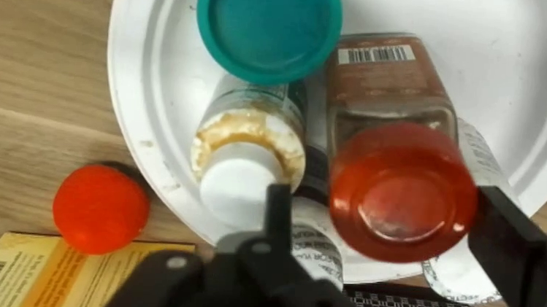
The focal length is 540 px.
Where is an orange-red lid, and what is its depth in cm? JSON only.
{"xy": [404, 192], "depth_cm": 15.4}
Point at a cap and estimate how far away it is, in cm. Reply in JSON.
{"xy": [269, 10], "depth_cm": 18.8}
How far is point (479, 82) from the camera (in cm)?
25.0
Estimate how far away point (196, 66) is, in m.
0.25
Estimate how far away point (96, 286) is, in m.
0.27
